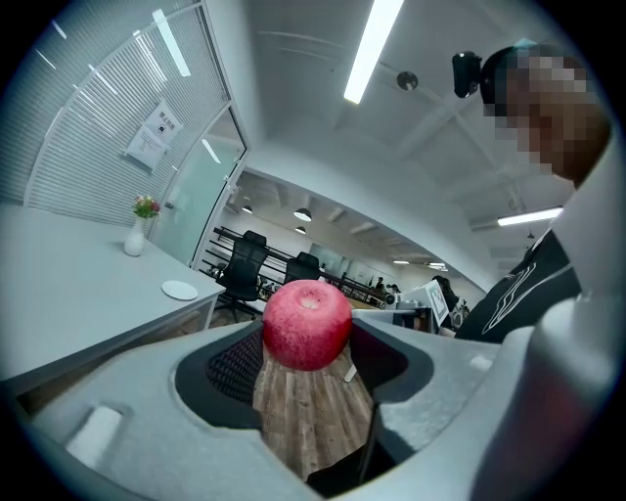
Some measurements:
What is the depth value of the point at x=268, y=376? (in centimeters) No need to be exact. 107cm
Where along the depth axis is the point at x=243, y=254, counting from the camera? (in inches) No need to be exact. 80in
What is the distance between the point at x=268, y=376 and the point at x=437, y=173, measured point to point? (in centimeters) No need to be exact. 444cm
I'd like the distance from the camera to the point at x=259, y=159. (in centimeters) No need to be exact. 228cm
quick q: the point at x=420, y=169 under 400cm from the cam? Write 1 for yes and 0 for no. 1
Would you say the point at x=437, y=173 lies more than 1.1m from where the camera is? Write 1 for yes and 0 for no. 1
